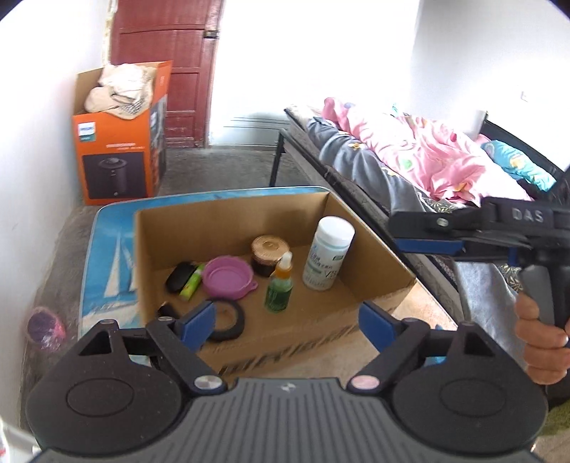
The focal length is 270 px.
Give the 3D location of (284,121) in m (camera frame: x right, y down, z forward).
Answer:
(-0.016, -0.980, 1.994)

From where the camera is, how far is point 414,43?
220.1 cm

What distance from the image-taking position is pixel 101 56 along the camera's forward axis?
3.732 feet

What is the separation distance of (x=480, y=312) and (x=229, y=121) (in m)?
1.994

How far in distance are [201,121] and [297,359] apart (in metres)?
1.950

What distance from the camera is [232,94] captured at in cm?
173.7

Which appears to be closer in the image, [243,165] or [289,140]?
[289,140]

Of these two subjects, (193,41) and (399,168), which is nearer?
(399,168)

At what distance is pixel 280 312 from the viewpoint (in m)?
0.362

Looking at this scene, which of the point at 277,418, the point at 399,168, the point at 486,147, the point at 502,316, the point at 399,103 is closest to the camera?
the point at 277,418

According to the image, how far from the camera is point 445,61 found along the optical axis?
193.3 centimetres

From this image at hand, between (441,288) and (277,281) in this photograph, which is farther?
(441,288)

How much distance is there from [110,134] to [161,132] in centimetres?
37.5

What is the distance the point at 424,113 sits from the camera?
2.341 m

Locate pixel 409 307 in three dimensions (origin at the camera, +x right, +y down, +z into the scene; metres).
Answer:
(0.211, 0.111, 0.414)

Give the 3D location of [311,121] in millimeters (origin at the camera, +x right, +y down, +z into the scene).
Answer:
(106, -506, 1029)

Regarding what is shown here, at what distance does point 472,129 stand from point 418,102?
28.79 inches

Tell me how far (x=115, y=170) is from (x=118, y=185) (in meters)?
0.092

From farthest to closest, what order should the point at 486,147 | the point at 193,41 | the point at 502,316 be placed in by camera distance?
the point at 193,41 > the point at 486,147 > the point at 502,316

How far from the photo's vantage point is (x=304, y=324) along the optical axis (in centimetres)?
22.6

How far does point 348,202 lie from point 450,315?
538 mm

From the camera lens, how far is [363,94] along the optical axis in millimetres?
2021

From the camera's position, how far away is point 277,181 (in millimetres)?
1693
